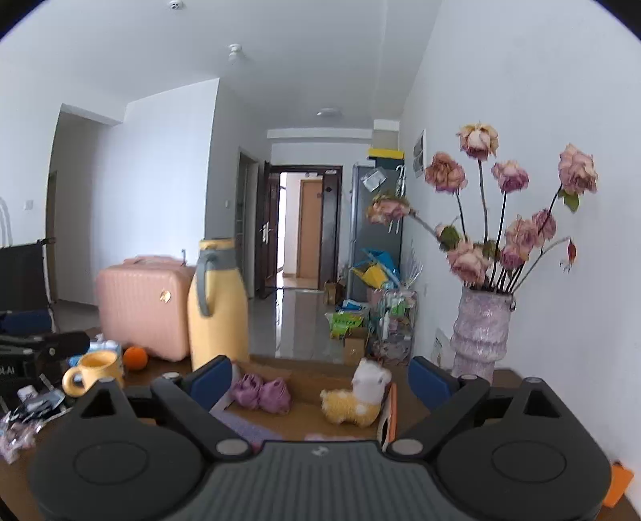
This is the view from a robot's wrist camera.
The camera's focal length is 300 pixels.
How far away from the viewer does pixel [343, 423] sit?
Approximately 0.504 m.

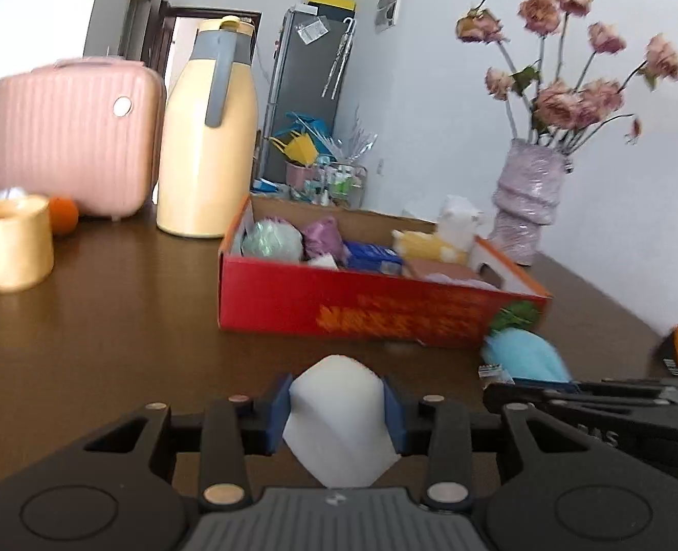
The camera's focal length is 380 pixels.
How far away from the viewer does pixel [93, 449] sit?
Approximately 0.066 m.

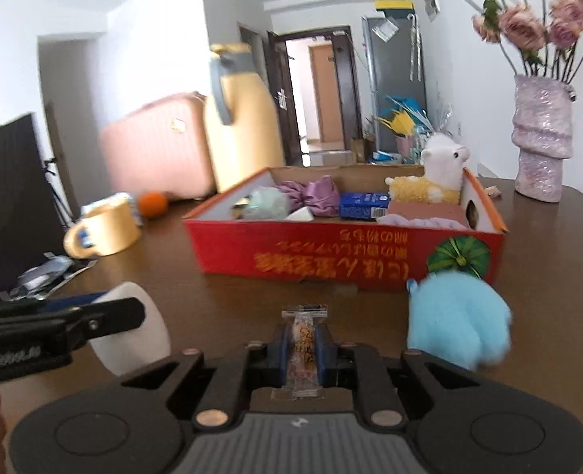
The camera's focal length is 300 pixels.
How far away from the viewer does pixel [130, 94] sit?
Approximately 2.740 m.

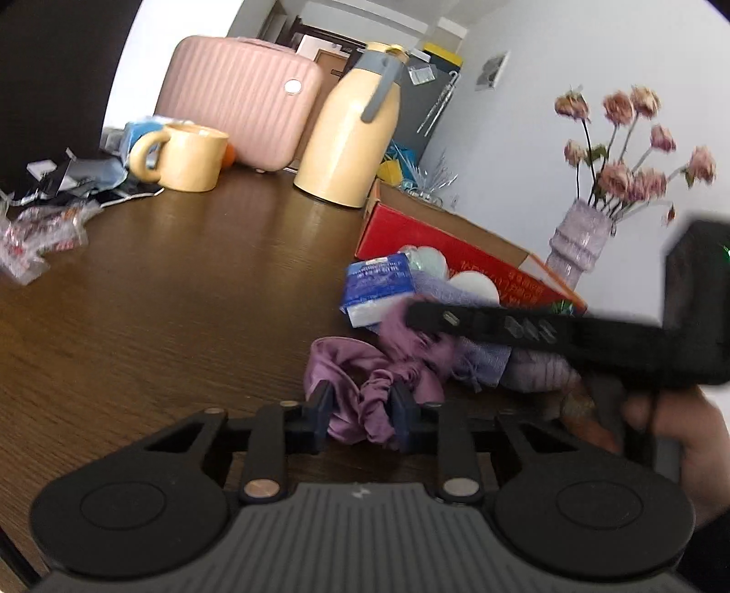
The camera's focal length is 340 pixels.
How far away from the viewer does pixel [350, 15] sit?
Approximately 3.366 m.

